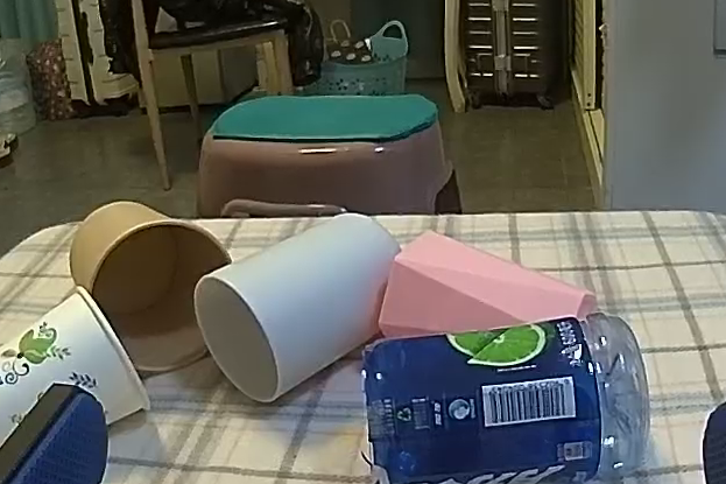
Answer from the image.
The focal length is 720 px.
Q: Is it the stool at pixel [353, 153] or the brown paper cup at pixel [140, 264] that's closer to the camera?
A. the brown paper cup B. the stool
A: A. the brown paper cup
Q: width of the plain white cup at pixel [276, 316]?
A. 2.6 inches B. 3.9 inches
A: A. 2.6 inches
Q: What's the real length of the plain white cup at pixel [276, 316], longest dimension?
A. 4.1 inches B. 2.1 inches
A: A. 4.1 inches
Q: How far is the plain white cup at pixel [276, 316] from me, looking through this camera?
A. 12.9 inches B. 22.1 inches
A: A. 12.9 inches
